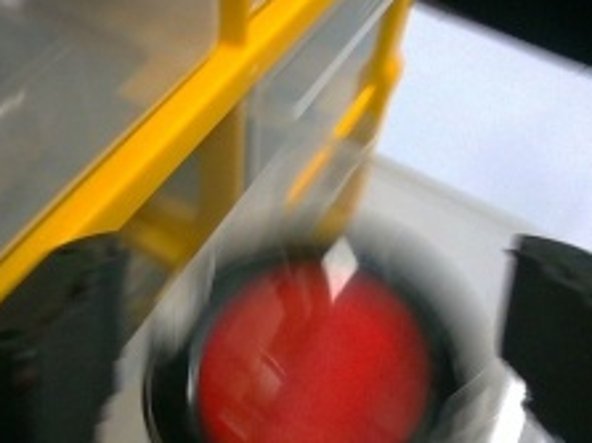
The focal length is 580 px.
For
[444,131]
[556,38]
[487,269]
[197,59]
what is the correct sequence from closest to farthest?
[197,59] < [487,269] < [444,131] < [556,38]

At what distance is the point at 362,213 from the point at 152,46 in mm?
275

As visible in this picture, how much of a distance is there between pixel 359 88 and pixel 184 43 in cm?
15.6

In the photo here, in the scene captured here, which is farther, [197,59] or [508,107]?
[508,107]

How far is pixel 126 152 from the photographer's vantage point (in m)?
0.118

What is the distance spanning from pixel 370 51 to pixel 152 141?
0.546 feet

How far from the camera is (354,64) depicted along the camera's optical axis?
0.828ft

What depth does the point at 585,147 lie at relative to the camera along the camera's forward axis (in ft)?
1.485

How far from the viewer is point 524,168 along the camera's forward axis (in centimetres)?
43.2

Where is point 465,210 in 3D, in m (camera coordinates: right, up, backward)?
(0.115, 0.007, -0.402)

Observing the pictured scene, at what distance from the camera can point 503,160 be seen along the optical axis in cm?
43.5

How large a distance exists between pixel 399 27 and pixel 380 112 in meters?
0.045

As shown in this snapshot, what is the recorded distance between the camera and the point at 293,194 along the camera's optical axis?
24.6 centimetres

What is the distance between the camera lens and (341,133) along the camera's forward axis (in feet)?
0.893

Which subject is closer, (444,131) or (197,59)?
(197,59)

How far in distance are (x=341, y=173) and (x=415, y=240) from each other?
0.404ft

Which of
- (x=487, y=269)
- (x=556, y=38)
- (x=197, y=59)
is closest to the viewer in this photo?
(x=197, y=59)

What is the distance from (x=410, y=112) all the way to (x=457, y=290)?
157 millimetres

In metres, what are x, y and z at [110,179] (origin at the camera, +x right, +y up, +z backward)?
(-0.037, 0.008, -0.114)

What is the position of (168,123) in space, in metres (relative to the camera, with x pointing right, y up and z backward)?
(-0.028, 0.021, -0.125)

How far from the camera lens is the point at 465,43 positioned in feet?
1.687

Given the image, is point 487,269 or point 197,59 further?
point 487,269

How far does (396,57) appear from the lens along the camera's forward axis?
278mm
